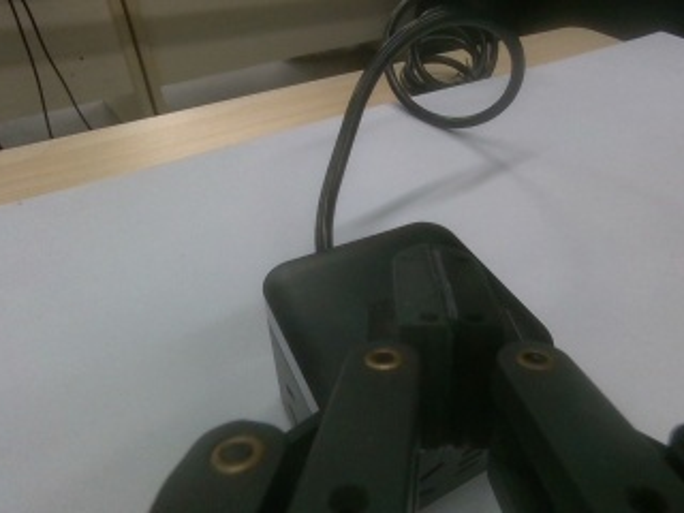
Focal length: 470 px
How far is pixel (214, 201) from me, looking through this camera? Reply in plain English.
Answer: Roughly 24.1 centimeters from the viewpoint.
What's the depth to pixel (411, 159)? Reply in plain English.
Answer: 27.4 centimeters or so.
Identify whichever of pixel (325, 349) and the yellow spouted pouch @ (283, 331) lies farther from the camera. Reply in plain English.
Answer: I'd need a view that shows the yellow spouted pouch, and this one doesn't.
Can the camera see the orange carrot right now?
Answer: no
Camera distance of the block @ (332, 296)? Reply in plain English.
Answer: I'd estimate 12.1 centimeters.
